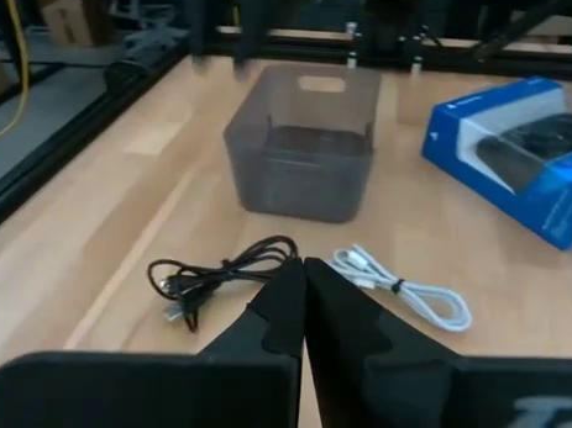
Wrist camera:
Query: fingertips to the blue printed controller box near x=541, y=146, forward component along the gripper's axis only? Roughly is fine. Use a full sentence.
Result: The approach depth from the fingertips to the blue printed controller box near x=541, y=146 is about 286 mm.
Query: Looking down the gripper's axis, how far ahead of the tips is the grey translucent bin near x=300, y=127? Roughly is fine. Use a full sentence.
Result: The approach-axis offset between the TCP and the grey translucent bin near x=300, y=127 is 430 mm.
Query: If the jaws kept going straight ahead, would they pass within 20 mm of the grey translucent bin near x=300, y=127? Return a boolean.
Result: False
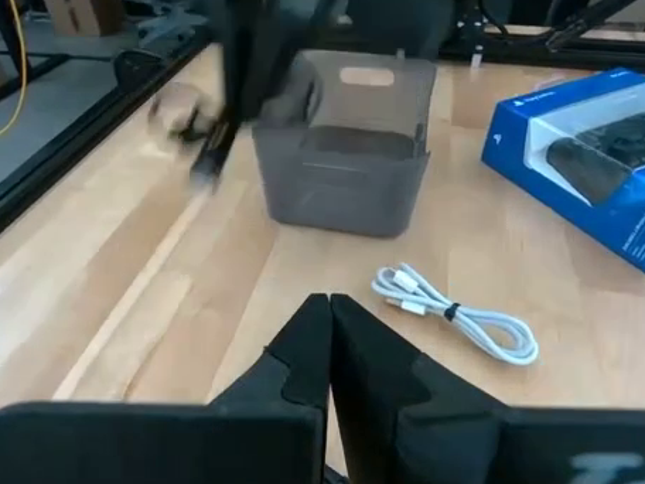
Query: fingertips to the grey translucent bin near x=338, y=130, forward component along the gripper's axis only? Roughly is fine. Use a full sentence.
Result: The approach depth from the fingertips to the grey translucent bin near x=338, y=130 is about 424 mm.
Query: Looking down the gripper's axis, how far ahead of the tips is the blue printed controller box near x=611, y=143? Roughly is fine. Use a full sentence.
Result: The approach-axis offset between the TCP and the blue printed controller box near x=611, y=143 is 298 mm.
